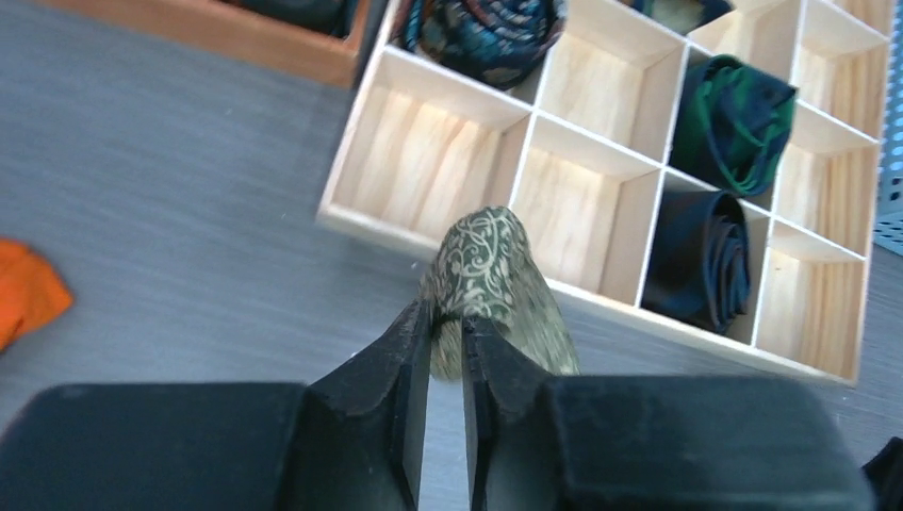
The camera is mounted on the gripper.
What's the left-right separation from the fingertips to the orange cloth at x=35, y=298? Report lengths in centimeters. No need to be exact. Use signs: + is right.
-22
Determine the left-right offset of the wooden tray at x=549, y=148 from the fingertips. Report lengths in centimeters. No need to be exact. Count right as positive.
8
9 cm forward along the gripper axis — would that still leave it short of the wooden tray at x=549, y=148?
Yes
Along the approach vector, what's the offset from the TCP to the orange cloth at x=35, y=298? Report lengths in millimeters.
57
